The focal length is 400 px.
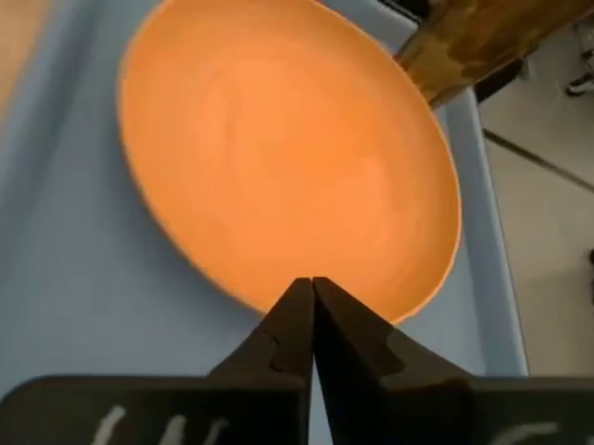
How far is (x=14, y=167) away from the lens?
17.1cm

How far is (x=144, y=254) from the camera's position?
207mm

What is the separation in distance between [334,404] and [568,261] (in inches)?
97.61

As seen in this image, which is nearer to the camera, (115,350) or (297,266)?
(115,350)

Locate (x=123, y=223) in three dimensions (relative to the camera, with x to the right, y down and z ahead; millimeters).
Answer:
(-92, 0, 206)

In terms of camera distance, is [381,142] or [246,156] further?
[381,142]

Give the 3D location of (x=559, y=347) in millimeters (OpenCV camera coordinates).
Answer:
(1157, 555, 1836)

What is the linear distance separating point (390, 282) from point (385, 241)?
3.3 cm

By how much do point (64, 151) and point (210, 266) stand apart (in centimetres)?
9.9

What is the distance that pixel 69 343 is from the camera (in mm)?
175

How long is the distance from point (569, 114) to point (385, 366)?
3.384 metres

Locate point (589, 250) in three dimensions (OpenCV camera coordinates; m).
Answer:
(1.595, 0.153, 2.288)

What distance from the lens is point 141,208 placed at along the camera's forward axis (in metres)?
0.215

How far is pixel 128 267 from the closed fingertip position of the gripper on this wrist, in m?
0.128

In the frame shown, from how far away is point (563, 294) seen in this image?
2.001 meters

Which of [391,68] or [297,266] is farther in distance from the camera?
[391,68]

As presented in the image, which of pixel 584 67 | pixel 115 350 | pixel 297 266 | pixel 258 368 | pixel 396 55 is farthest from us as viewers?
pixel 584 67

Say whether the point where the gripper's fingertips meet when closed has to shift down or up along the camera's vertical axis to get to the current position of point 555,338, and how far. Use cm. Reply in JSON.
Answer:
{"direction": "down", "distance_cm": 49.4}

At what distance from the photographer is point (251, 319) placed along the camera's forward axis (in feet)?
0.739

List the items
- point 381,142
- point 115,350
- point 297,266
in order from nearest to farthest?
point 115,350
point 297,266
point 381,142

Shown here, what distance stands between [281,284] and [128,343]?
8.8 centimetres

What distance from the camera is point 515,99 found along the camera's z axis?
248.4 centimetres

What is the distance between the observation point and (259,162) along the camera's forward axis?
26.1 centimetres

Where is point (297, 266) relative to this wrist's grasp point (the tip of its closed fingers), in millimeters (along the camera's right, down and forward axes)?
(-3, 8, 138)

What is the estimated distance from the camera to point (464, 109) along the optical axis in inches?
15.33

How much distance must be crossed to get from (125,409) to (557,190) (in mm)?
2752

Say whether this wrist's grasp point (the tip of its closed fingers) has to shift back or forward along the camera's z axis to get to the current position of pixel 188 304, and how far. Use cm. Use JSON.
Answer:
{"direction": "forward", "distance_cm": 10.0}
